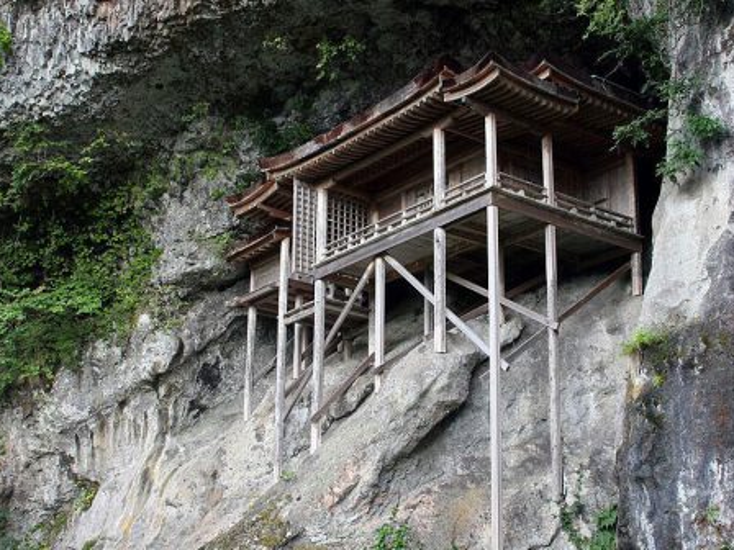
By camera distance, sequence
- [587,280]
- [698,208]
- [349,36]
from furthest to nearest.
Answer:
[349,36] → [587,280] → [698,208]

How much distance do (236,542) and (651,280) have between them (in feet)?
23.9

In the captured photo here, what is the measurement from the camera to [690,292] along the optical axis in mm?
13959

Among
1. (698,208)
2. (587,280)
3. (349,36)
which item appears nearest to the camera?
(698,208)

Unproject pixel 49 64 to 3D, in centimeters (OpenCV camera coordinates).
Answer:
(-685, -455, 2372)

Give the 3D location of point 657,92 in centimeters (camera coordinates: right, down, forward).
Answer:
(432, -271, 1620)

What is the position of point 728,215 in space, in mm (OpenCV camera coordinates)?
(4696, -778, 14171)

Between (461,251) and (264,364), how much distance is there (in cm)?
684

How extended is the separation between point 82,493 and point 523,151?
40.0ft

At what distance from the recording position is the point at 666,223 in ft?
49.5

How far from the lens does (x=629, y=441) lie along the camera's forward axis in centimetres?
1322

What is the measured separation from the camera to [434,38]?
22.1 meters

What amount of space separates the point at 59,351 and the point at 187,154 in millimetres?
5321

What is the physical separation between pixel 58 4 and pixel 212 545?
13.0 metres

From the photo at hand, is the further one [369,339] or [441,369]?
[369,339]

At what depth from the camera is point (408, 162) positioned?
19852mm

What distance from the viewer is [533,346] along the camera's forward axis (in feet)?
57.5

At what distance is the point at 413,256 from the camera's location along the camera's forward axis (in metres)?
19.0

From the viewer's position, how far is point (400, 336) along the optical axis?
20510 millimetres

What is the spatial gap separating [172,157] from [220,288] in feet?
10.8

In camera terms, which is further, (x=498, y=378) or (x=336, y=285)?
(x=336, y=285)

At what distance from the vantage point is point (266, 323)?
2436 centimetres

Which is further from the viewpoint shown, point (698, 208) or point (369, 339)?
point (369, 339)
